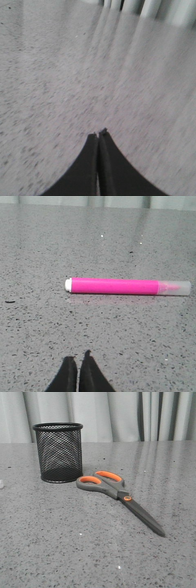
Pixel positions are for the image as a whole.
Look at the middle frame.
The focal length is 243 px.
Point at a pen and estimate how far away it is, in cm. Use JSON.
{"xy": [128, 287], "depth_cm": 25.3}
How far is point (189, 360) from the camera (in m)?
0.186
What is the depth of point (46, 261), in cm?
31.6
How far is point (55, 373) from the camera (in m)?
0.169
